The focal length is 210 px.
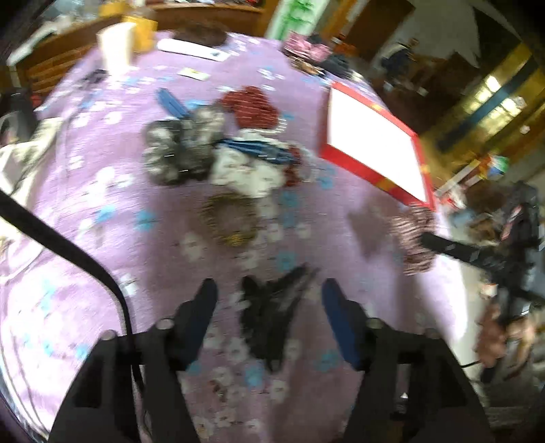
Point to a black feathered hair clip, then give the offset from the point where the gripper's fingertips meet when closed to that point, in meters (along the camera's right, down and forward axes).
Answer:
(273, 309), offset (0.003, 0.045, 0.063)

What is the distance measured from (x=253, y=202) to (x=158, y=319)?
15.7 cm

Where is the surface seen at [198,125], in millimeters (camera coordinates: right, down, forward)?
(-68, -97, 173)

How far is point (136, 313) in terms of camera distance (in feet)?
0.496

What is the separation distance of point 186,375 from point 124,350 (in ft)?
0.396

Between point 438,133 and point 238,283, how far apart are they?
2136 millimetres

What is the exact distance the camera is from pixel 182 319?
0.078m

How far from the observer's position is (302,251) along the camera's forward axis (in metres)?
0.228

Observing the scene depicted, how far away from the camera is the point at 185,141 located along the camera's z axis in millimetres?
172

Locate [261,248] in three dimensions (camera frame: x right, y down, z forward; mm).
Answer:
(-9, 21, 214)

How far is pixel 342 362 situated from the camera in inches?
7.55

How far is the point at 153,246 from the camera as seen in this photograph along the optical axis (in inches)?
7.04

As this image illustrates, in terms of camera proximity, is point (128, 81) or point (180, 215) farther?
point (128, 81)

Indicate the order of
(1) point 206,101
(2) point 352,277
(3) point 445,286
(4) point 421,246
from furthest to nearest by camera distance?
(3) point 445,286 → (1) point 206,101 → (2) point 352,277 → (4) point 421,246

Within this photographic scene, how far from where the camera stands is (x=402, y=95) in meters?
2.056

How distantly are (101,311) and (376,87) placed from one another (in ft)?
11.057

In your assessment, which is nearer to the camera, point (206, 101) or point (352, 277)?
point (352, 277)

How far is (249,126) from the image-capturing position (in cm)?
25.6
